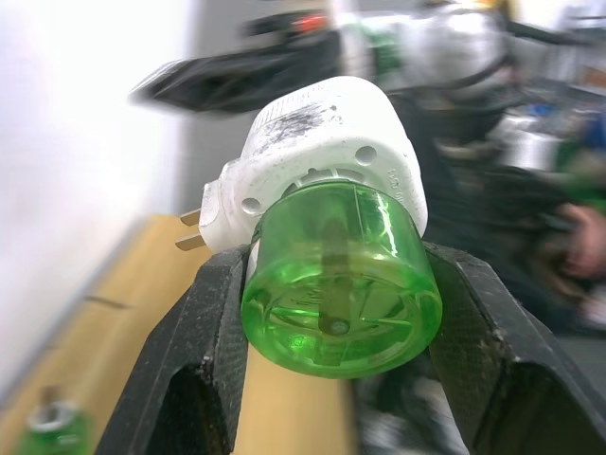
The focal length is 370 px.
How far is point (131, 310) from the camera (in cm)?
40.3
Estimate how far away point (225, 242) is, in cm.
11.9
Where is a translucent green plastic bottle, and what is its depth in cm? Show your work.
Pixel: (342, 302)
Endpoints: (249, 264), (440, 297)
Apparent size = sqrt((440 - 249)^2 + (297 - 264)^2) = 194 px
Physical size ≈ 3.9 cm
Distance from the camera = focal length * physical size / apparent size = 370 * 3.9 / 194 = 7.4 cm
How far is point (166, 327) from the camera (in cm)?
6.4
